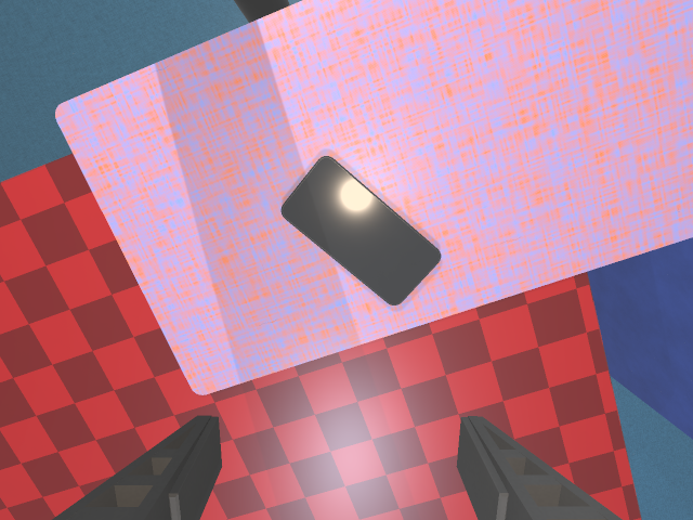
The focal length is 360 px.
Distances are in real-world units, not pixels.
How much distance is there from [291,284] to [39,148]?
3.784 ft

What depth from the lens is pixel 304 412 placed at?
0.408 m

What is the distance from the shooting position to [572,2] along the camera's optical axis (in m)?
0.311

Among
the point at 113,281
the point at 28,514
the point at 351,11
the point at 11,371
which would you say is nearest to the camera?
the point at 351,11

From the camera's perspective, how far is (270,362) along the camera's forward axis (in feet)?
1.286

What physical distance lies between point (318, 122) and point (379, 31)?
3.70 inches

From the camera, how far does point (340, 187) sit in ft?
1.120

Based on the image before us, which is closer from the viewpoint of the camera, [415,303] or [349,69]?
[349,69]

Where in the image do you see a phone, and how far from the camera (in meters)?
(360,231), 0.350 meters

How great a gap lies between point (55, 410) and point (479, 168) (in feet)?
1.754

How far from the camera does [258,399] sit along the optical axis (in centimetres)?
40.5

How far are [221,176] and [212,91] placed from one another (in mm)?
76

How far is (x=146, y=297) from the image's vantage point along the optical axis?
379mm

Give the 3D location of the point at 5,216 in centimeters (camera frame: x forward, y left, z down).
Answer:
(36.5, 34.6, -4.5)

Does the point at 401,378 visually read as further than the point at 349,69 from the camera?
Yes

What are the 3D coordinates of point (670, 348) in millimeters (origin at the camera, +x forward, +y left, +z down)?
(737, -666, 181)

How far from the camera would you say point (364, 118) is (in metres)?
0.335

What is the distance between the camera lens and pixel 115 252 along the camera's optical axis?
0.371 metres
